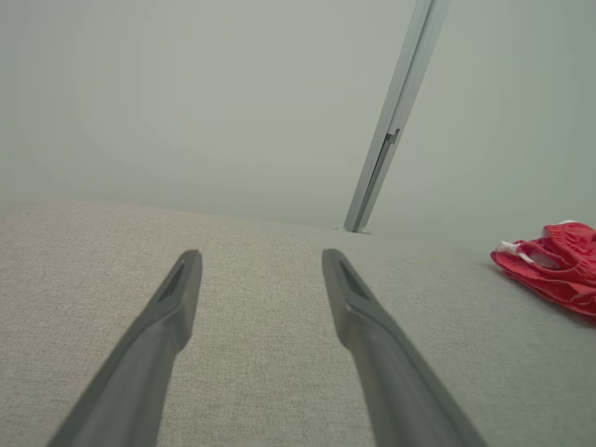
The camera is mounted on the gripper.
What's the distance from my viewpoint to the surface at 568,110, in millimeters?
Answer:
About 795 mm from the camera.
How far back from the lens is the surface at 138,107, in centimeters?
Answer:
62.8 cm, roughly.
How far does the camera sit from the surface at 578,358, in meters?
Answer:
About 0.313 m from the camera.
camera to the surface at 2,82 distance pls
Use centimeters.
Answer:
56.4 cm, roughly.
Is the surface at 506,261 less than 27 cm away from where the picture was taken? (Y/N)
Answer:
N
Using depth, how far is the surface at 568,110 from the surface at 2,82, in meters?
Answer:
My estimate is 1.296 m.
